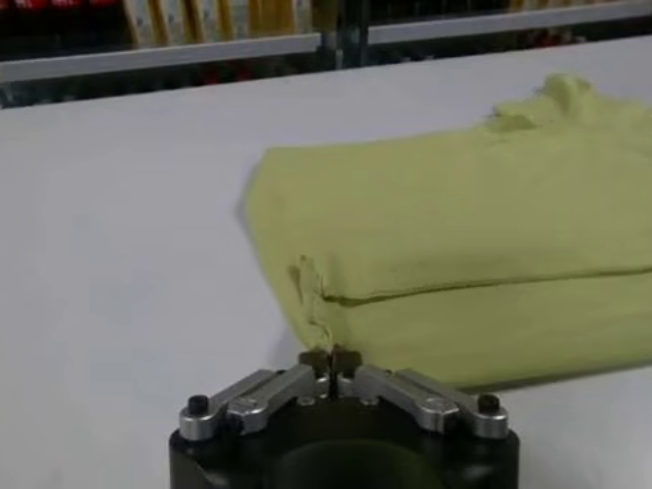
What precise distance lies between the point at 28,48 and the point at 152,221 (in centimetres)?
87.3

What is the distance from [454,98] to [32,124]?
0.494m

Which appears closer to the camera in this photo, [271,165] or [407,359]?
[407,359]

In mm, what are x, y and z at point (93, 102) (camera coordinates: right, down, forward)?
(-290, -176, 530)

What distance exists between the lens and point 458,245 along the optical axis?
0.305m

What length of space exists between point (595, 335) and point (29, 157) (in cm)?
49.7

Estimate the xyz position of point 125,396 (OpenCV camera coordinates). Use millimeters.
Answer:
(-104, 78, 218)

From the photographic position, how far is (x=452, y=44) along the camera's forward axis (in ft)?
4.473

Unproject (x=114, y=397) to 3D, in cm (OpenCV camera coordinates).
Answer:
(-10.9, 7.9, 21.8)

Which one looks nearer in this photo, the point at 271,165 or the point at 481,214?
the point at 481,214

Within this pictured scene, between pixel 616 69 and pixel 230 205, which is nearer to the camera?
pixel 230 205

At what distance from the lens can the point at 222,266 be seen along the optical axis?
0.299 metres

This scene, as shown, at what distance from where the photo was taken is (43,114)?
501 millimetres

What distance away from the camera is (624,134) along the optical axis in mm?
441

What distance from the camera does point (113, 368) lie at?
23.1cm

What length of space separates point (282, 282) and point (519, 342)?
0.466ft

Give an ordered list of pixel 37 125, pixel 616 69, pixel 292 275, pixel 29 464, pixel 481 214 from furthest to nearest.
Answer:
pixel 616 69
pixel 37 125
pixel 481 214
pixel 292 275
pixel 29 464

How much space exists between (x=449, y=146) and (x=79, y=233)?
0.328m

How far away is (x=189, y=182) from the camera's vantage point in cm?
38.4

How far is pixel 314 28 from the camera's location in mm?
1056

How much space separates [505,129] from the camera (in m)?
0.450

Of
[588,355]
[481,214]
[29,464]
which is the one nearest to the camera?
[29,464]

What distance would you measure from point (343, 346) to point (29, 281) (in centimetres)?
21.6
